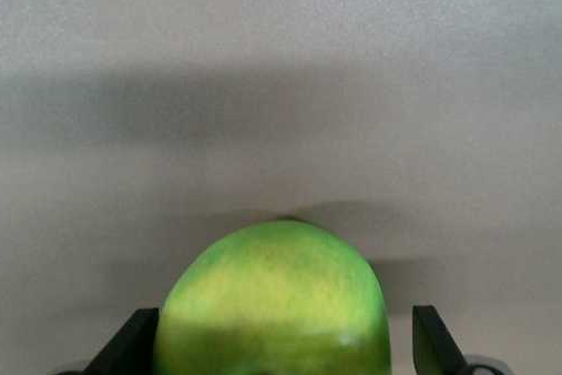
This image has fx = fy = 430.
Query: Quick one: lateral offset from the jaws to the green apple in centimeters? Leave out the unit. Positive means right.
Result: -0.1
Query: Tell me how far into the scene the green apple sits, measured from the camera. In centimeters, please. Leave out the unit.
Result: 11.4
